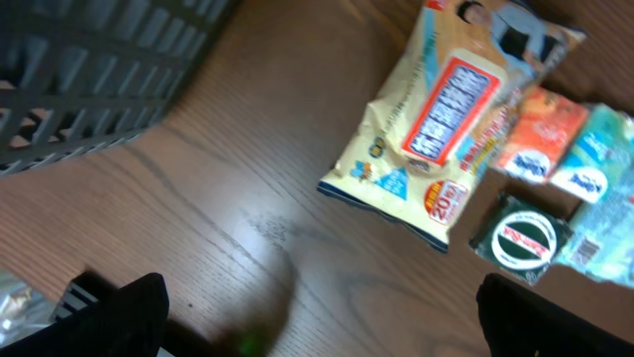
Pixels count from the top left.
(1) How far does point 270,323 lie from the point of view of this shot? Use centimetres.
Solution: 35 cm
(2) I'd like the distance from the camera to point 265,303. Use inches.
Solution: 14 in
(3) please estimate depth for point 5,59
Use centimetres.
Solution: 13 cm
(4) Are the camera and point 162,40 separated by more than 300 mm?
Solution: no
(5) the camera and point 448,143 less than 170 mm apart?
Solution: no
